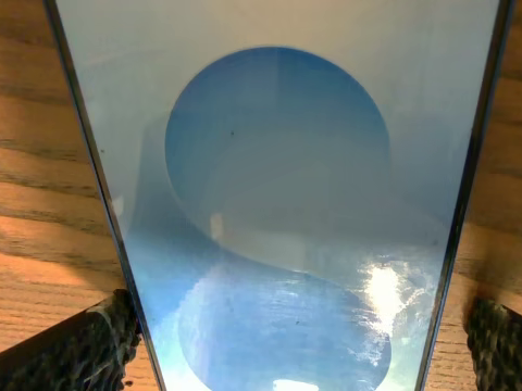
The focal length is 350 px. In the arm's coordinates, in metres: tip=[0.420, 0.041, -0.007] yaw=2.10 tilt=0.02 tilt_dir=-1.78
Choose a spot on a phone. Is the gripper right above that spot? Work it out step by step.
Phone: pixel (283, 115)
Where the gripper would land: (302, 320)
Offset right in the picture: about -0.003 m
Offset up in the picture: about 0.057 m
Picture right, in the arm's axes = (cos(yaw), sin(yaw)) = (cos(2.10), sin(2.10)) = (-0.505, 0.863)
Picture up, in the arm's axes = (-sin(yaw), cos(yaw)) = (-0.863, -0.505)
Move = offset right * picture right + offset up * picture up = -0.003 * (-0.505, 0.863) + 0.057 * (-0.863, -0.505) = (-0.048, -0.031) m
New position = tip + move = (0.420, 0.041) + (-0.048, -0.031) = (0.372, 0.010) m
Length of the move = sqrt((-0.048)^2 + (-0.031)^2) = 0.057 m
Lined up (within 0.02 m)? 0.057 >= 0.02, so no
